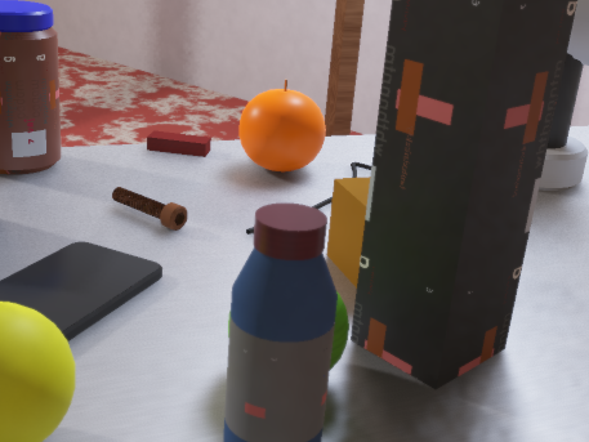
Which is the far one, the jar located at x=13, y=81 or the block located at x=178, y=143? block
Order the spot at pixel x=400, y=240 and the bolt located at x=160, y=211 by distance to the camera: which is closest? spot at pixel x=400, y=240
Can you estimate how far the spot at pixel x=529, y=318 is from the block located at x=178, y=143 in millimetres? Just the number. 376
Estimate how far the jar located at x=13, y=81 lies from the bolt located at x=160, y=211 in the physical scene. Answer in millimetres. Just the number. 164
